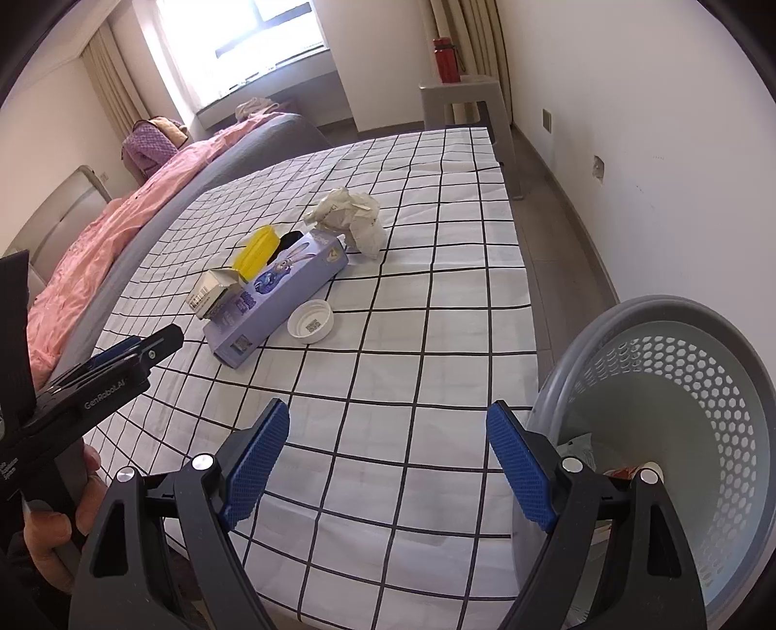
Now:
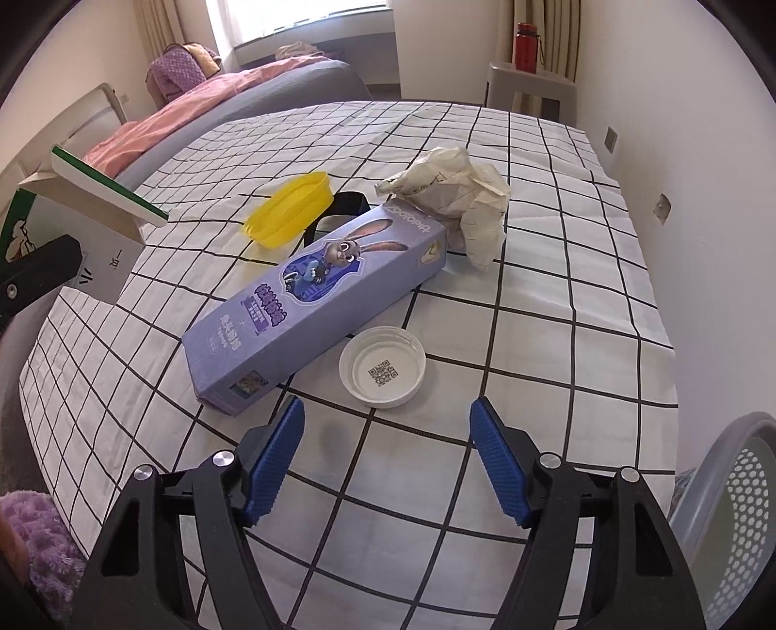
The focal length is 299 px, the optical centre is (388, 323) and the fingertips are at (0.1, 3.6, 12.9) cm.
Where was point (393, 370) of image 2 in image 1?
[318, 323]
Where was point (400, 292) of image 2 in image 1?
[321, 282]
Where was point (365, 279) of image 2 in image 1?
[293, 277]
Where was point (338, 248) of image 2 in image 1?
[281, 264]
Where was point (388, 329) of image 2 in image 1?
[313, 301]
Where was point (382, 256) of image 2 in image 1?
[302, 262]
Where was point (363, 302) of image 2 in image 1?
[297, 290]
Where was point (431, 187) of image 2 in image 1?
[330, 214]
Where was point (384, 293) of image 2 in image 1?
[309, 283]
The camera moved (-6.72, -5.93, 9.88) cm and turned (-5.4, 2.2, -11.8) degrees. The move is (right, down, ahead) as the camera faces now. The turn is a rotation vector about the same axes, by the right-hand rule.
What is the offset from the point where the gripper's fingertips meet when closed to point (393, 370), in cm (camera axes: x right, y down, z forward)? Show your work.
Same point in image 1: (318, 323)
Lens distortion: small
With the camera's turn undone = (318, 323) rotated by (5.4, -2.2, 11.8) degrees = (310, 279)
Parallax in y = 279 − 370 = -91 px
Pixels from centre = 279 − 323 = -44 px
Depth = (focal length × move down − pixels from centre × move ahead) / parallax = (299 × (-5.93) − (-44) × 9.88) / (-91) = (-1773.07 − (-434.72)) / (-91) = -1338.35 / (-91) = 14.7 cm
Right of the camera = (x − centre x) × depth / focal length = (393 − 388) × 14.7 / 299 = 0.2 cm
Down from the camera = (y − centre y) × depth / focal length = (370 − 323) × 14.7 / 299 = 2.3 cm
Offset = (right, down, depth) − fingertips = (0.2, 2.3, 14.7) − (0.1, 3.6, 12.9) = (0.1, -1.3, 1.8) cm
Between the fingers? no
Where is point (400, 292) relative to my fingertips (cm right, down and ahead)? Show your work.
Same point in image 1: (321, 282)
Lens distortion: small
With the camera's turn undone = (321, 282) rotated by (5.4, -2.2, 11.8) degrees = (321, 238)
Parallax in x = 321 − 400 = -79 px
Pixels from centre = 321 − 388 = -67 px
Depth = (focal length × move right − pixels from centre × move ahead) / parallax = (299 × (-6.72) − (-67) × 9.88) / (-79) = (-2009.28 − (-661.96)) / (-79) = -1347.32 / (-79) = 17.1 cm
Right of the camera = (x − centre x) × depth / focal length = (400 − 388) × 17.1 / 299 = 0.7 cm
Down from the camera = (y − centre y) × depth / focal length = (292 − 323) × 17.1 / 299 = -1.8 cm
Offset = (right, down, depth) − fingertips = (0.7, -1.8, 17.1) − (0.1, 3.6, 12.9) = (0.6, -5.4, 4.2) cm
Between the fingers? no
